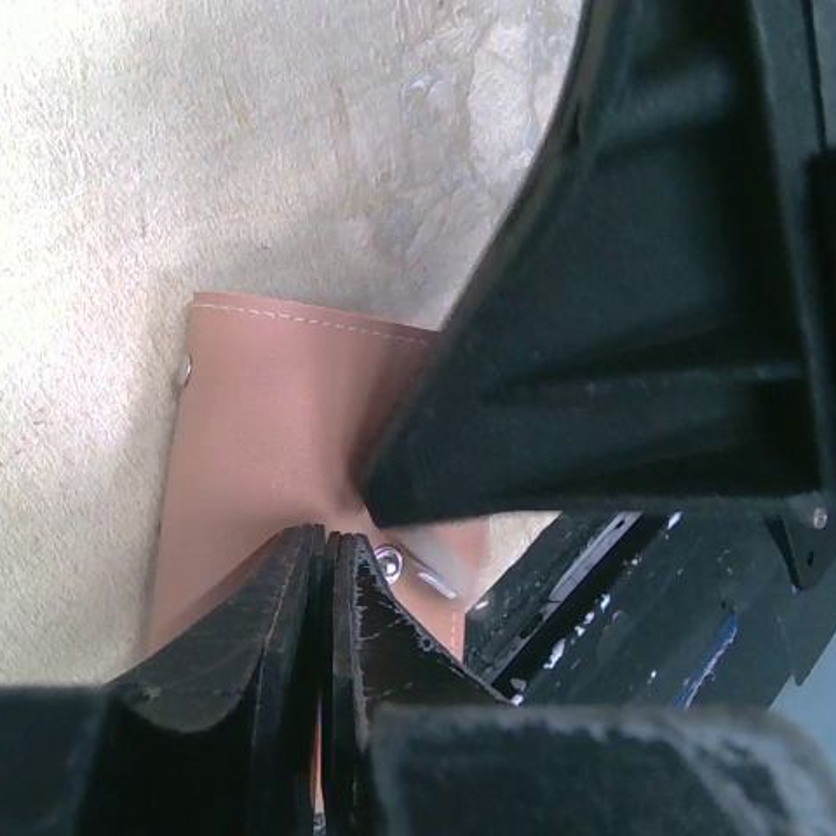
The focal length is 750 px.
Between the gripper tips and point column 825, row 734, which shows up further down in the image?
point column 825, row 734
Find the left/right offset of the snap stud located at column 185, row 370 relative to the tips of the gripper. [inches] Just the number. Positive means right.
-1.1
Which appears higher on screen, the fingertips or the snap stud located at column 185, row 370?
the snap stud located at column 185, row 370
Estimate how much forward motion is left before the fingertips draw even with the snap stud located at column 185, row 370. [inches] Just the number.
1.1
